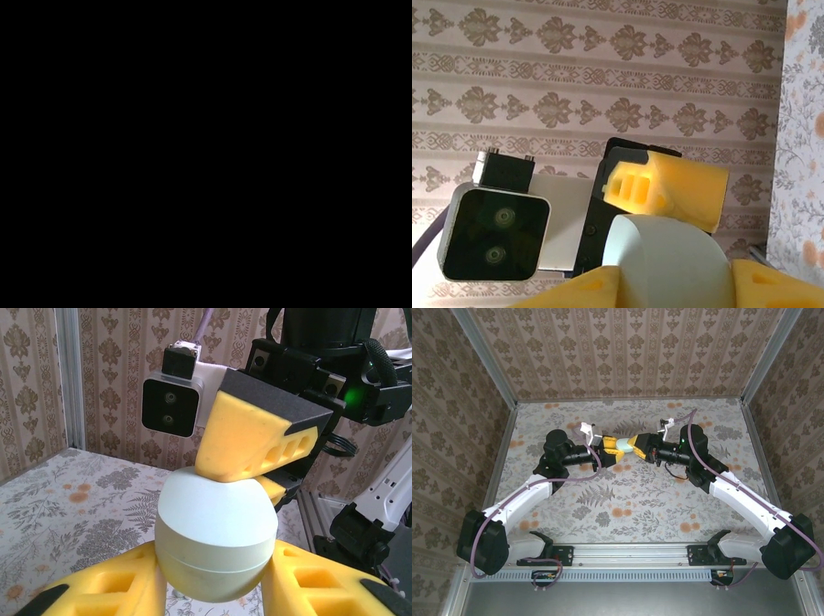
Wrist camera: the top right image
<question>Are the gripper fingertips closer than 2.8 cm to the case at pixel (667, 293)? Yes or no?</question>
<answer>yes</answer>
